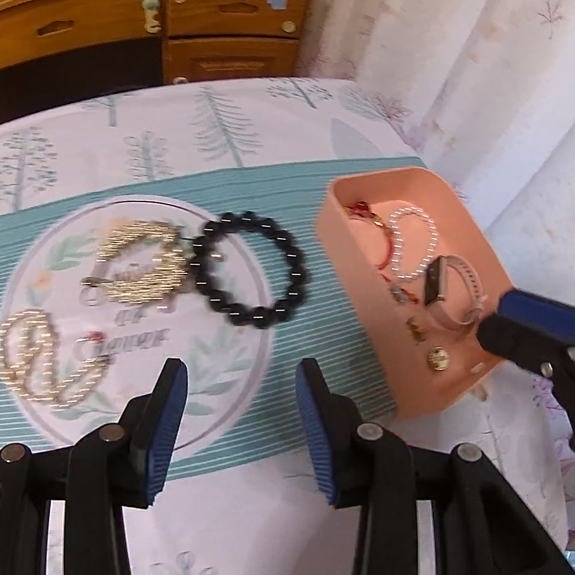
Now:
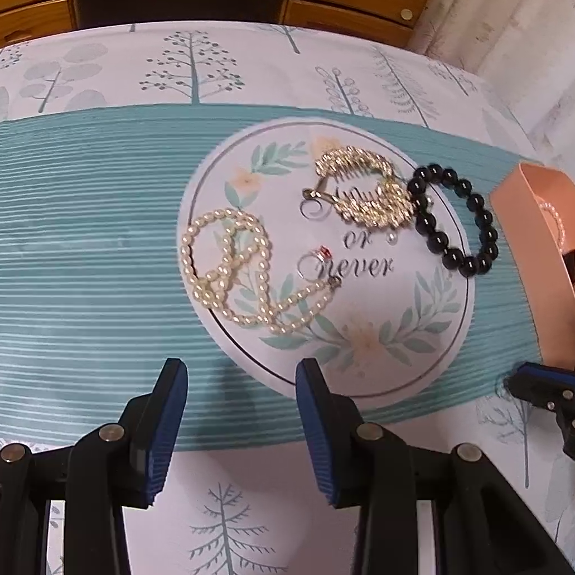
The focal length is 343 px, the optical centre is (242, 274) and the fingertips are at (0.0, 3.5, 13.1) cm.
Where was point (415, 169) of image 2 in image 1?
[205, 225]
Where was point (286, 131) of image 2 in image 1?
[82, 221]
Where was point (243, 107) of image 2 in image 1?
[52, 205]
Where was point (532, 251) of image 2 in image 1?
[355, 280]
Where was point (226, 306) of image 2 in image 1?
[26, 389]
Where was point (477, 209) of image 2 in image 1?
[285, 247]
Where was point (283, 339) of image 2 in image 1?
[68, 412]
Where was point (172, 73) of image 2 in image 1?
[4, 183]
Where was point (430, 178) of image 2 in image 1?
[222, 230]
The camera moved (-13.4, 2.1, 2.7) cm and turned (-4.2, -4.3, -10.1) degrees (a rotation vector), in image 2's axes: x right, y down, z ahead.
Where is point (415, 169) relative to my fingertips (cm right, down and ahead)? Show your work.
Same point in image 1: (205, 225)
Lens distortion: too large to triangulate
Depth ≈ 22.9 cm
Right of the camera ≈ 13.2 cm
Down from the camera ≈ -8.0 cm
From the fingertips = (right, down, depth) - fingertips = (13.2, -8.0, 22.9) - (0.0, 3.5, 13.1) = (13.2, -11.5, 9.8) cm
Between the fingers? no
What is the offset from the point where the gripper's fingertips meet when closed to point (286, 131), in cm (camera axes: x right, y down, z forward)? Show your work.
Same point in image 1: (82, 221)
Lens distortion: too large to triangulate
Depth ≈ 23.4 cm
Right of the camera ≈ 3.2 cm
Down from the camera ≈ -10.4 cm
From the fingertips = (right, down, depth) - fingertips = (3.2, -10.4, 23.4) - (0.0, 3.5, 13.1) = (3.2, -13.9, 10.3) cm
Between the fingers? no
